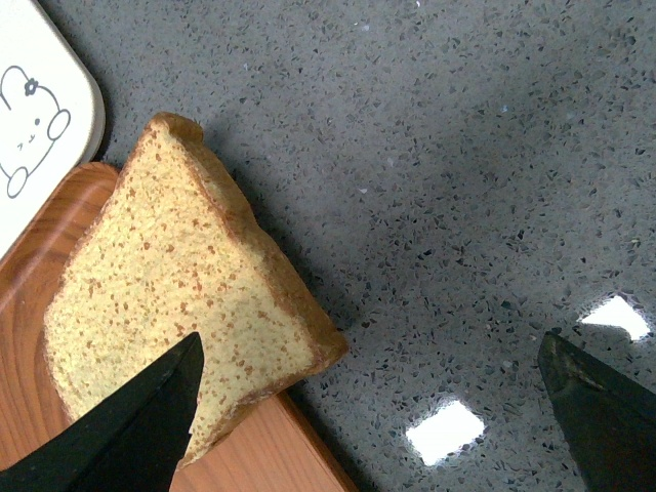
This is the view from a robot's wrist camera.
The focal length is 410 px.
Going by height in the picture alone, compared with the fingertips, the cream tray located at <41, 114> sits higher.
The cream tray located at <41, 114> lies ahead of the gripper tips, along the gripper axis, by 0.170 m.
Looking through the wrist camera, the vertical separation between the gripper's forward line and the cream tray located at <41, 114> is 0.020 m up.
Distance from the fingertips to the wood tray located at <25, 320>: 0.226 m.
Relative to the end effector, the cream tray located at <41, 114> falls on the left.
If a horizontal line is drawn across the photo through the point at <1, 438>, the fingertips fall above it.
